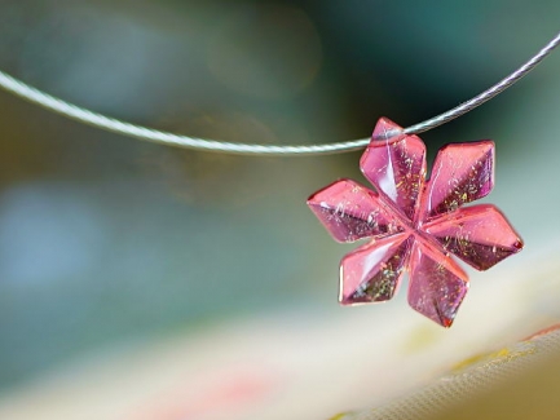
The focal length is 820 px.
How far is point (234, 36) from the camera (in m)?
0.08
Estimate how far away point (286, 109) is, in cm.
7.9
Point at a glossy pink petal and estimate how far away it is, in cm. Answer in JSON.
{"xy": [395, 166], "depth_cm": 7.2}
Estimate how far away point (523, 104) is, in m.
0.09
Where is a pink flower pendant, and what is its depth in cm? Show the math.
Position in the image: (417, 221)
Opposite edges: (329, 229), (502, 216)
Size in the image = sqrt((502 - 329)^2 + (229 - 216)^2) = 173 px
Real size: about 1.5 cm
Distance from the camera = focal length * real size / size in the image = 820 * 1.5 / 173 = 7.1 cm
